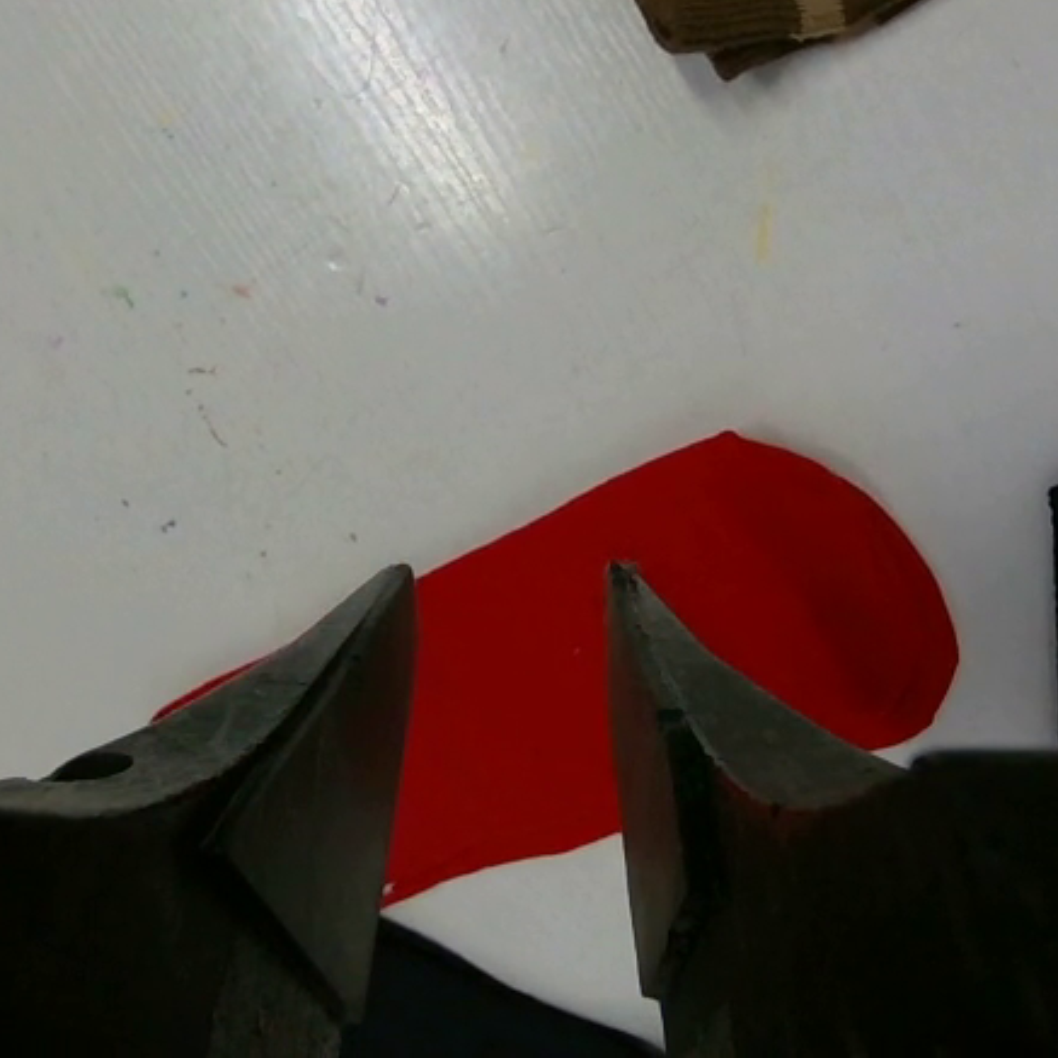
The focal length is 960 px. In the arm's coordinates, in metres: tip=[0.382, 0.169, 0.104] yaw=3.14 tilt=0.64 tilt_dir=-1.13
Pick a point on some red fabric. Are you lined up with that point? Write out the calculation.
Red fabric: at (775, 560)
Where the gripper would land if lowered vertically: (635, 443)
Gap right in the picture: about 0.035 m
Gap up in the picture: about -0.024 m
Picture right, in the arm's axes = (cos(yaw), sin(yaw)) = (cos(3.14), sin(3.14)) = (-1.000, 0.002)
Picture up, in the arm's axes = (-sin(yaw), cos(yaw)) = (-0.002, -1.000)
Move = gap right * picture right + gap up * picture up = 0.035 * (-1.000, 0.002) + (-0.024) * (-0.002, -1.000) = (-0.035, 0.024) m
New position = tip + move = (0.382, 0.169) + (-0.035, 0.024) = (0.347, 0.193) m
Distance to move = sqrt((-0.035)^2 + 0.024^2) = 0.042 m
Lined up (within 0.02 m)? 0.042 >= 0.02, so no
